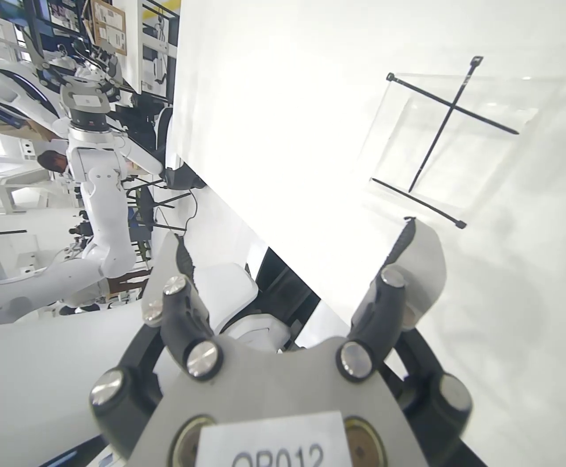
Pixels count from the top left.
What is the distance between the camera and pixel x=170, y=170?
1.764 meters

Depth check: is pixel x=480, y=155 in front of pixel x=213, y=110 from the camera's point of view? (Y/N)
Y

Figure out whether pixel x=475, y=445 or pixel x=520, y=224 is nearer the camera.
Pixel x=520, y=224

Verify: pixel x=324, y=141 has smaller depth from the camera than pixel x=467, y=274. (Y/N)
N

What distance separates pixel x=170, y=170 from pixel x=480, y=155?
2.040 meters

